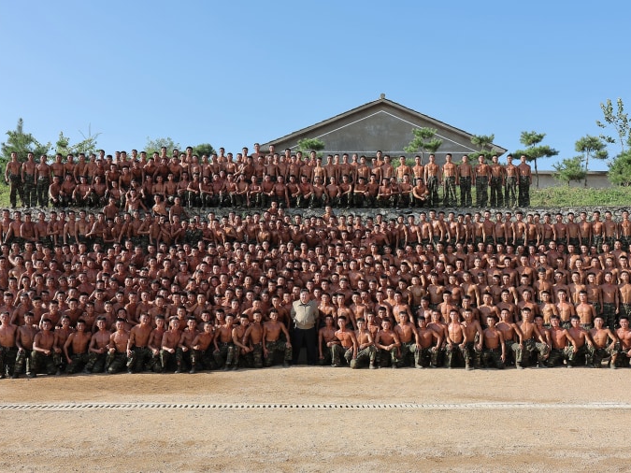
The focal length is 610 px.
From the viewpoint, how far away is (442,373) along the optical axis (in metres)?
11.5

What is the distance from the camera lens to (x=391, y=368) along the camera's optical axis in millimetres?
11948

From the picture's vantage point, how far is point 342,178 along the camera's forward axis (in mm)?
19178

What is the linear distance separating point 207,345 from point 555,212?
11.8 meters

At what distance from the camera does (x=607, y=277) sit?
46.1ft

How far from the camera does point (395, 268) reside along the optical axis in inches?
580

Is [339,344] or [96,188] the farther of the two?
[96,188]

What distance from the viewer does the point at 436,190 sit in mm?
19668

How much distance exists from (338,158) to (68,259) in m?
8.80

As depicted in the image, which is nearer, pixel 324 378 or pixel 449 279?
pixel 324 378

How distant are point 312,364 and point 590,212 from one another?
36.2ft

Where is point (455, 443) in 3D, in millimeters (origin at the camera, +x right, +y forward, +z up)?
(1607, 7050, -2373)

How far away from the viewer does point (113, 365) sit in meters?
11.5

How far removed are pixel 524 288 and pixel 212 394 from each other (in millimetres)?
7749

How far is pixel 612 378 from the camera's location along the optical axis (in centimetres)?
1081

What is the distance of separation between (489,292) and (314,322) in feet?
13.3

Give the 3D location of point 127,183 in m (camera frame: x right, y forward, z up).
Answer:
(-5.71, 18.62, 1.60)

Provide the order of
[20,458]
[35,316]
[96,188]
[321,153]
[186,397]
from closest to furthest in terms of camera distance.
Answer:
1. [20,458]
2. [186,397]
3. [35,316]
4. [96,188]
5. [321,153]

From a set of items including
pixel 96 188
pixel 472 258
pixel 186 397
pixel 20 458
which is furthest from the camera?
pixel 96 188

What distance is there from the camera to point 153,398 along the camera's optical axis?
9.33m

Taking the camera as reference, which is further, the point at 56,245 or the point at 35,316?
the point at 56,245

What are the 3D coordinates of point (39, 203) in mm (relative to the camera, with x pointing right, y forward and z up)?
(-8435, 18724, 1015)

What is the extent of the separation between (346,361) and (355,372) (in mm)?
675
